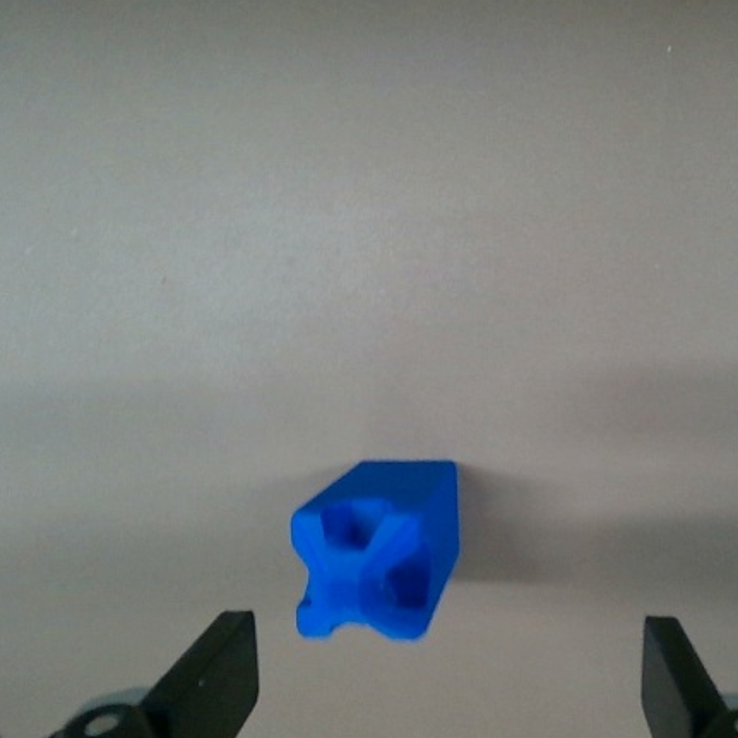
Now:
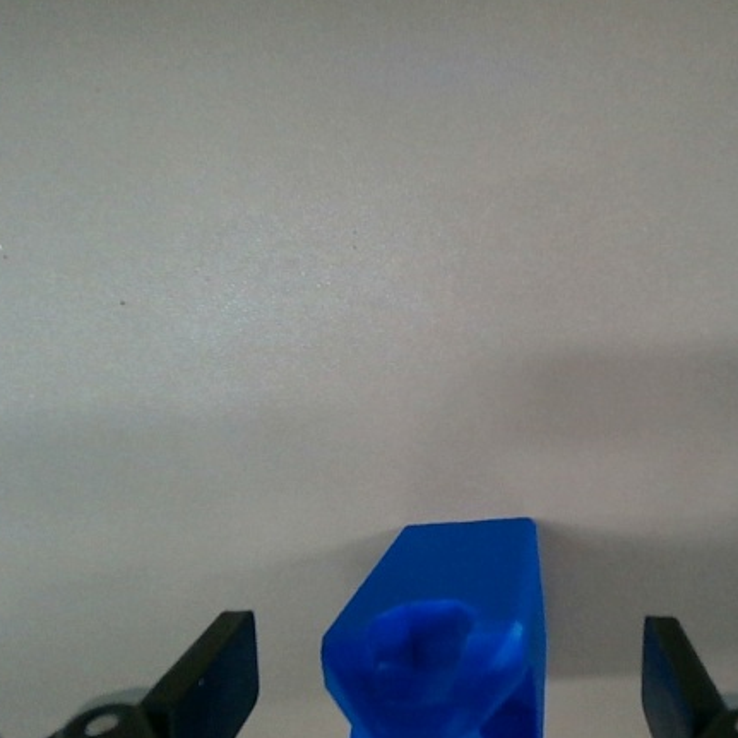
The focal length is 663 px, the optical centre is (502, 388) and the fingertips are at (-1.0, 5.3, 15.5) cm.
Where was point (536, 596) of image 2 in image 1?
[453, 516]
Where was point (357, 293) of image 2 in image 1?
[337, 287]
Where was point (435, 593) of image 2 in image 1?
[373, 495]
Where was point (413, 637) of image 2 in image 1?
[353, 524]
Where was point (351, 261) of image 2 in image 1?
[335, 262]
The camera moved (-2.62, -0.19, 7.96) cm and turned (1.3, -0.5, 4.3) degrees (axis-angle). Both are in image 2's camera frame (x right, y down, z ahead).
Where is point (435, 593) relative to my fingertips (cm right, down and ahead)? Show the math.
Same point in image 1: (373, 495)
Lens distortion: small
Without the rotation = (373, 495) rotated by (-1.3, 0.5, -4.3) degrees = (387, 519)
Parallax in y = 519 - 593 = -74 px
Pixels from centre = 519 - 388 = 131 px
Depth = (focal length * move down - pixels from centre * move ahead) / parallax = (663 * (-0.19) - 131 * 7.96) / (-74) = (-125.97 - 1042.76) / (-74) = -1168.73 / (-74) = 15.8 cm
Right of the camera = (x - centre x) * depth / focal length = (435 - 502) * 15.8 / 663 = -1.6 cm
Down from the camera = (y - centre y) * depth / focal length = (593 - 388) * 15.8 / 663 = 4.9 cm
Offset = (right, down, depth) - fingertips = (-1.6, 4.9, 15.8) - (-1.0, 5.3, 15.5) = (-0.6, -0.4, 0.3) cm
Between the fingers? yes
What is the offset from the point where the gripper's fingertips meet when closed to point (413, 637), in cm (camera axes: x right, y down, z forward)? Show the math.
Same point in image 1: (353, 524)
Lens distortion: small
Without the rotation = (353, 524) rotated by (-1.3, 0.5, -4.3) degrees = (370, 550)
Parallax in y = 550 - 637 = -87 px
Pixels from centre = 550 - 388 = 162 px
Depth = (focal length * move down - pixels from centre * move ahead) / parallax = (663 * (-0.19) - 162 * 7.96) / (-87) = (-125.97 - 1289.52) / (-87) = -1415.49 / (-87) = 16.3 cm
Right of the camera = (x - centre x) * depth / focal length = (413 - 502) * 16.3 / 663 = -2.2 cm
Down from the camera = (y - centre y) * depth / focal length = (637 - 388) * 16.3 / 663 = 6.1 cm
Offset = (right, down, depth) - fingertips = (-2.2, 6.1, 16.3) - (-1.0, 5.3, 15.5) = (-1.2, 0.8, 0.8) cm
Between the fingers? maybe
